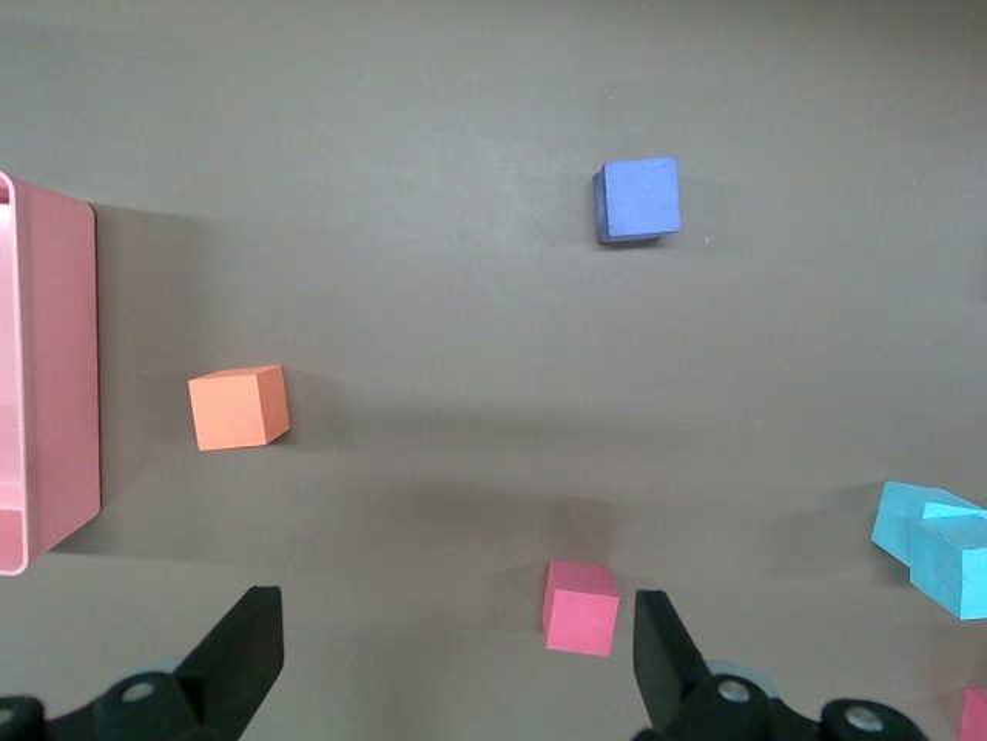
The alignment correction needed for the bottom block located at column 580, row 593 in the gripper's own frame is 8.3cm right and 16.2cm down.
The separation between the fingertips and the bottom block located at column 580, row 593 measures 39.8cm.
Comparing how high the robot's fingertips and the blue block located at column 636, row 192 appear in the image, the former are lower.
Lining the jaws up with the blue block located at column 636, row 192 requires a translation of 12.0cm right and 18.2cm up.
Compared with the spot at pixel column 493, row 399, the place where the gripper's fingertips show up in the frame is lower.
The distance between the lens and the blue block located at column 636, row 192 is 47.6cm.
